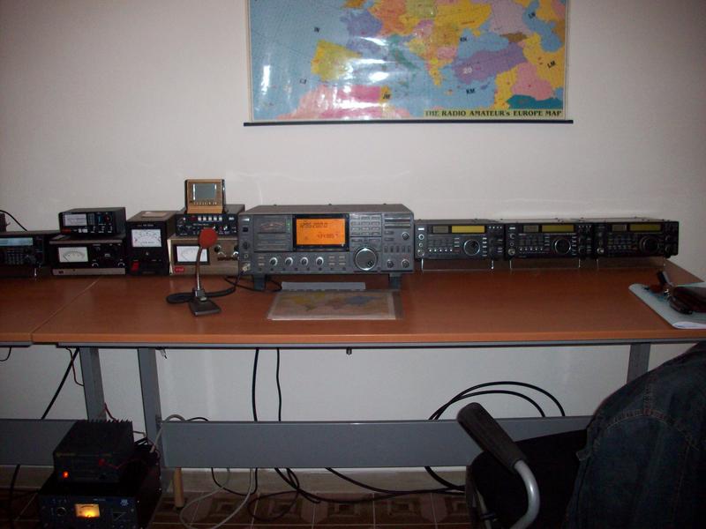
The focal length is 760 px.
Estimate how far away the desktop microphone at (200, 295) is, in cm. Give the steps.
Opposite edges: (201, 230), (205, 315)
Physical size parallel to the image plane ≈ 19.2 cm
Apparent size = √((205 − 201)² + (315 − 230)²) = 85 px
Distance = focal length × physical size / apparent size = 760 × 19.2 / 85 = 171.7 cm
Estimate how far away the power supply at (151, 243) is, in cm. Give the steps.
Opposite edges: (151, 210), (151, 274)
Physical size parallel to the image plane ≈ 17.6 cm
Apparent size = 274 − 210 = 64 px
Distance = focal length × physical size / apparent size = 760 × 17.6 / 64 = 209.0 cm
